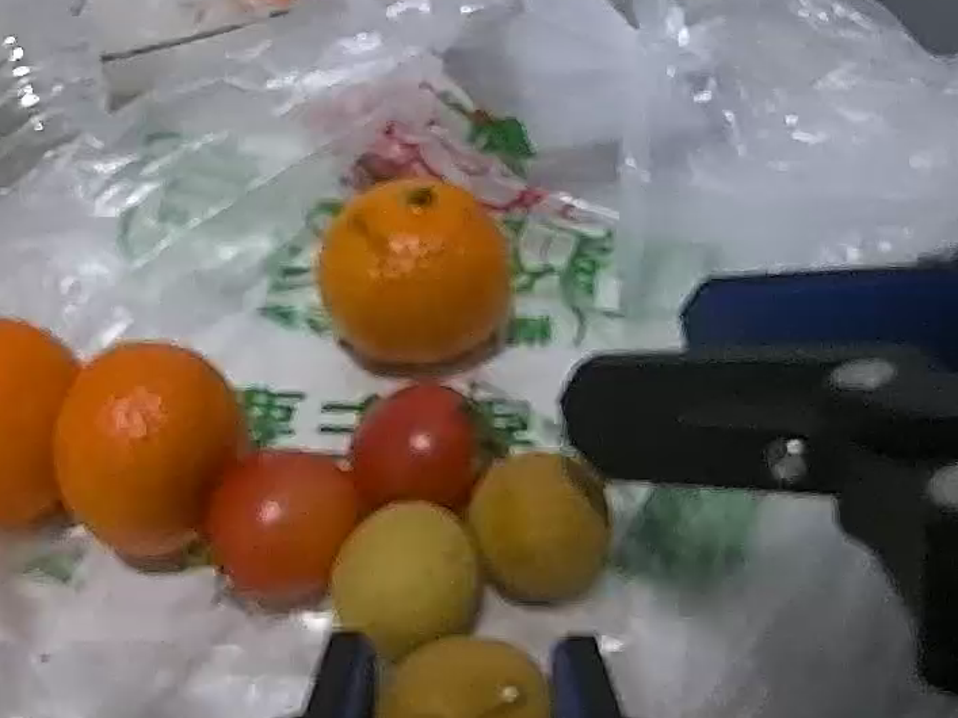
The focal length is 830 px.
Question: If a gripper meant to grasp the rightmost of the cherry tomato at (285, 511) or the small yellow fruit at (465, 713) in the image slipped onto the other one, which did it end up grasping?
(A) the cherry tomato (B) the small yellow fruit
Answer: A

Question: Horizontally speaking, is the cherry tomato at (285, 511) between the yellow-brown round fruit at (541, 516) and the left edge of the image?
(A) no (B) yes
Answer: B

Question: Measuring in pixels up from the bottom edge of the photo, is the small yellow fruit at (465, 713) at a greater height than the yellow-brown round fruit at (541, 516)?
(A) yes (B) no
Answer: B

